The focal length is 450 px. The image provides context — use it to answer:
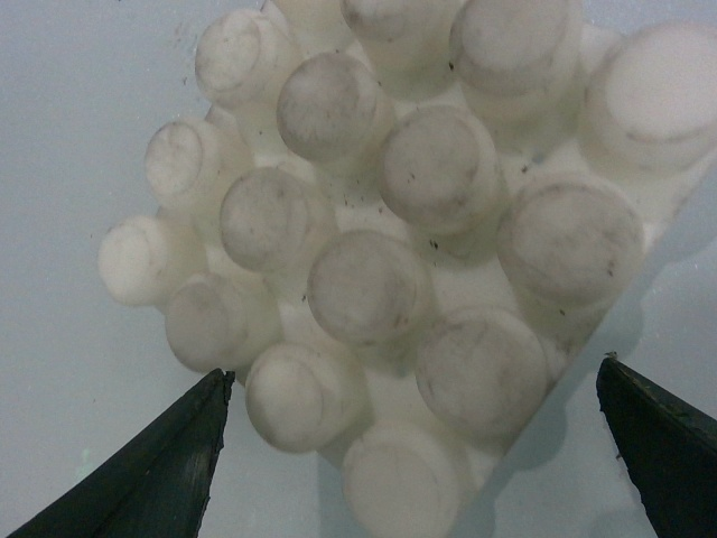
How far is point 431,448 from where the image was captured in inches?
3.84

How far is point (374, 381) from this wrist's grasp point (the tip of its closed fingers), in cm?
0.9

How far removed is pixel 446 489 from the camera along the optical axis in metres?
0.094

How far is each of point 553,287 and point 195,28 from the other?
5.94 inches

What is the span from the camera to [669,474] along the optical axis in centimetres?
7.9

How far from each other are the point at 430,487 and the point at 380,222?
0.061 metres

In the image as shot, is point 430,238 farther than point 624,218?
Yes

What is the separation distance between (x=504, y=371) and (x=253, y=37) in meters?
0.104

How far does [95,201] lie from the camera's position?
17.7 centimetres

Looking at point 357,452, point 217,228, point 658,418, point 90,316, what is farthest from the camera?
point 90,316

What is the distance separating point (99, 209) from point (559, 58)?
16.9 centimetres

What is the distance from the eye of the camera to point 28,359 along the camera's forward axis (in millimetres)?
190

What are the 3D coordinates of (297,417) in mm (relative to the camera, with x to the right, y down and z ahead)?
(-15, 34, 106)

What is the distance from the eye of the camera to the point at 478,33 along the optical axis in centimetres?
9.4

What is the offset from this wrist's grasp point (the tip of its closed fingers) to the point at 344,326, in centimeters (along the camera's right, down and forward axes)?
(-1.1, -1.1, 0.2)

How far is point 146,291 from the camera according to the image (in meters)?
0.127

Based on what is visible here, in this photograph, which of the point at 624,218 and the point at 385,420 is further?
the point at 385,420

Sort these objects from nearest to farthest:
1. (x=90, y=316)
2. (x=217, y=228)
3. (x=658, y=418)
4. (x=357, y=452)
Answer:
(x=658, y=418) < (x=357, y=452) < (x=217, y=228) < (x=90, y=316)

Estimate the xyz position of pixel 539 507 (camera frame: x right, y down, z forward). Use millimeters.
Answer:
(48, 61, 117)

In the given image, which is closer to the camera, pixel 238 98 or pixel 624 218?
pixel 624 218

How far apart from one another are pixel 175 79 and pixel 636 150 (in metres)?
0.151

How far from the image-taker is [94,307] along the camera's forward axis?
0.176 m

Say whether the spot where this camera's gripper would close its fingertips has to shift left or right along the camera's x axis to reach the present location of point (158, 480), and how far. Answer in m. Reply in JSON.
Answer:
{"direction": "left", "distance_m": 0.040}

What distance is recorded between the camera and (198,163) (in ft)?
0.400

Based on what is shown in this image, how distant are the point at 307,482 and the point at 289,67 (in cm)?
12.3

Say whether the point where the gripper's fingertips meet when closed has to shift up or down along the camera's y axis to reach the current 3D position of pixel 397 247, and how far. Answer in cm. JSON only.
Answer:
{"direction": "up", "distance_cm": 2.9}

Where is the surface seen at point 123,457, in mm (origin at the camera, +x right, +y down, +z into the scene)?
(-38, 30, 72)
